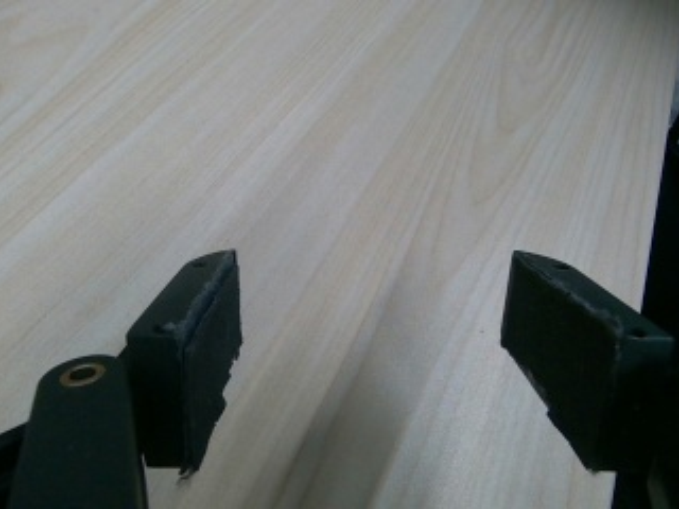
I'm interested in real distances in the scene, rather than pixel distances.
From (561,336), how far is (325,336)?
0.243 feet

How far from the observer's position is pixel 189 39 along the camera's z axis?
18.8 cm

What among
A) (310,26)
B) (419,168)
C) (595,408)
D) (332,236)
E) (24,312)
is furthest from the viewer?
(310,26)

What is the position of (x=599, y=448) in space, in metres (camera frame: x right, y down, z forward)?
(0.039, 0.029, 0.069)

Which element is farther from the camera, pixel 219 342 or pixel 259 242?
pixel 259 242

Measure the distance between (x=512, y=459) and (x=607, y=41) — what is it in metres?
0.221

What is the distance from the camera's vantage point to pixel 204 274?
0.086m

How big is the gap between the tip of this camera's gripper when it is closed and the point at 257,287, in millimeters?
44

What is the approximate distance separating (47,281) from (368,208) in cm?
10.3

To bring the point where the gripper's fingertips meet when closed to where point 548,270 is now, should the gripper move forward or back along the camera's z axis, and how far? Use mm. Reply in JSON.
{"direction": "back", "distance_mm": 26}

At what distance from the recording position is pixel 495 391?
0.141m

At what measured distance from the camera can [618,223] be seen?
0.596 ft

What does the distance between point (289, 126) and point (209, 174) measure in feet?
0.123

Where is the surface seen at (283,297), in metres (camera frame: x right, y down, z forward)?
(-0.017, 0.013, 0.143)

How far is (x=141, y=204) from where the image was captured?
0.149m

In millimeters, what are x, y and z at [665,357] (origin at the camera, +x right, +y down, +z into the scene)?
(46, 15, 65)

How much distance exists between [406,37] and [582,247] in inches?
4.79

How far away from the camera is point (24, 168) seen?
0.147 m

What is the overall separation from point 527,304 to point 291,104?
12.7 cm

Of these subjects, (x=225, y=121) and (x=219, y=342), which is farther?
(x=225, y=121)

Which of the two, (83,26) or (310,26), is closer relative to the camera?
(83,26)

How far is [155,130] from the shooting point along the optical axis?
0.164 metres

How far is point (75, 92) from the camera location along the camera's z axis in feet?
0.542

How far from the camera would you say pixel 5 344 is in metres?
0.122

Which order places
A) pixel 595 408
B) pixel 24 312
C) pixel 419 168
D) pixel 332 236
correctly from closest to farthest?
pixel 595 408 → pixel 24 312 → pixel 332 236 → pixel 419 168

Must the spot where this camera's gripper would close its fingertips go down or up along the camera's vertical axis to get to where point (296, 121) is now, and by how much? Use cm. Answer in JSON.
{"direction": "up", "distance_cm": 5.9}

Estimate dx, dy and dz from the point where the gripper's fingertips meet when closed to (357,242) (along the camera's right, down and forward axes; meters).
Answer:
(-0.002, -0.012, 0.043)
